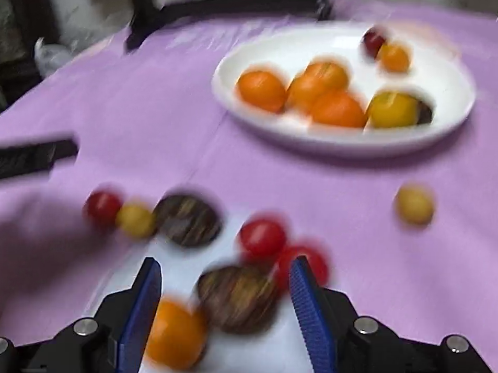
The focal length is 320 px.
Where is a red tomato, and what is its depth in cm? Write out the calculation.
Position in the image: (102, 206)
Opposite edges: (96, 225), (109, 188)
Apparent size = √((109 - 96)² + (225 - 188)²) = 39 px
Physical size ≈ 2.7 cm
Distance = focal length · physical size / apparent size = 320 · 2.7 / 39 = 22.2 cm
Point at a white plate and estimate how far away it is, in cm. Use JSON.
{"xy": [439, 79], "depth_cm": 26.7}
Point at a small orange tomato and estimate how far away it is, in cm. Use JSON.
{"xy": [395, 60], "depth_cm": 28.2}
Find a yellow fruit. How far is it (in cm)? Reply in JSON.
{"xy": [390, 109], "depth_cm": 19.3}
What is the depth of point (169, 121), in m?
0.310
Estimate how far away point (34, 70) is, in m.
1.322
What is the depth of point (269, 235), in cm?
16.8
